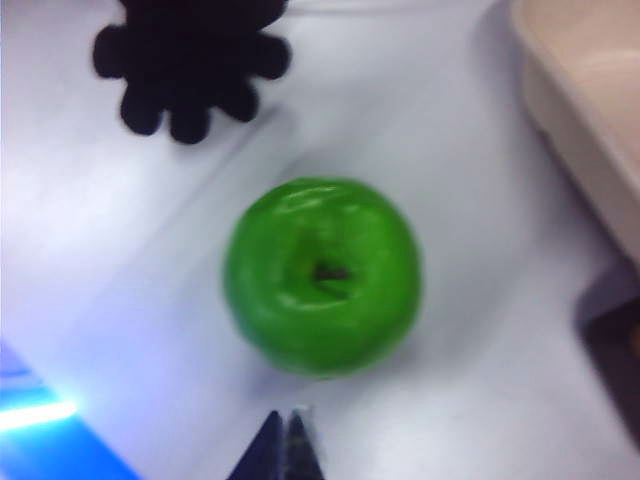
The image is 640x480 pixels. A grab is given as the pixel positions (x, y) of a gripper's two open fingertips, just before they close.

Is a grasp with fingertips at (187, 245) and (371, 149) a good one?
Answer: No

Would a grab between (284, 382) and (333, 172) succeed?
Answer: Yes

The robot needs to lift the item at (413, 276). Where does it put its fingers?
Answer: [[223, 326], [416, 228]]

